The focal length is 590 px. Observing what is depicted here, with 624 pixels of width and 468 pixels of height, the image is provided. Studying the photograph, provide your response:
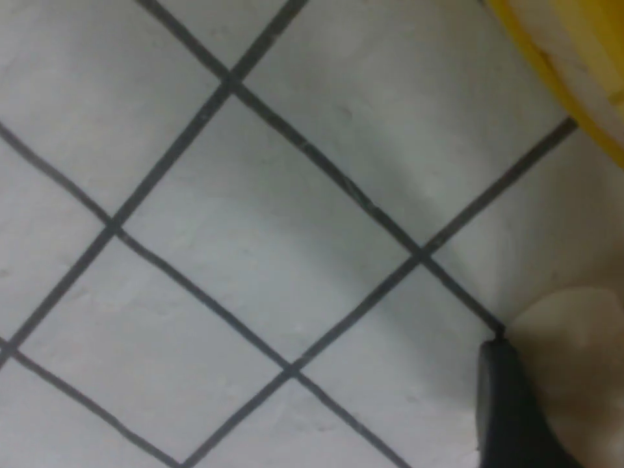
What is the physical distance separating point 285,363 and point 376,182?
0.05m

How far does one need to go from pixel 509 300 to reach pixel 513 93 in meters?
0.04

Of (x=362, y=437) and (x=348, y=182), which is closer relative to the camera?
(x=348, y=182)

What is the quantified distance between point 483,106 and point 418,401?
66 mm

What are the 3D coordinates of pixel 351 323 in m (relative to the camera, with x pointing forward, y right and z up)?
(0.126, 0.009, -0.019)

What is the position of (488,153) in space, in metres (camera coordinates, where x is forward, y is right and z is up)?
(0.109, 0.033, 0.015)

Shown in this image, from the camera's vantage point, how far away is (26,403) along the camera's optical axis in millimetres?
148

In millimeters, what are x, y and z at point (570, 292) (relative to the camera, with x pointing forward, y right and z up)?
(114, 51, -12)

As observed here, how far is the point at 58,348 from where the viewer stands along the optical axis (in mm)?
140

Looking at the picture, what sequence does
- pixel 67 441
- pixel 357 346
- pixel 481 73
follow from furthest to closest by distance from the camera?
pixel 67 441 → pixel 357 346 → pixel 481 73

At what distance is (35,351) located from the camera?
141mm

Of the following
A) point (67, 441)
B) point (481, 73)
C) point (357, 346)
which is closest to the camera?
point (481, 73)

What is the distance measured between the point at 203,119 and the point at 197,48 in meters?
0.01

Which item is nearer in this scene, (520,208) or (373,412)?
(520,208)

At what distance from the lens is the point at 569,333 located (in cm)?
10.9

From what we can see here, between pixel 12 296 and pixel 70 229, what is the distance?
0.02 metres

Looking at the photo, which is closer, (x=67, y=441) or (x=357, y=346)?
(x=357, y=346)

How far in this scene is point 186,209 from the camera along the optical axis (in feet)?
0.40

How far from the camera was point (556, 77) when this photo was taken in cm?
9.0

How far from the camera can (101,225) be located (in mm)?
126

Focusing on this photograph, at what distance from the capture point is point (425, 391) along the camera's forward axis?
13.0cm

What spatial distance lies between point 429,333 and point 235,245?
45mm

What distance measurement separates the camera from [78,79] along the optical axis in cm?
11.6
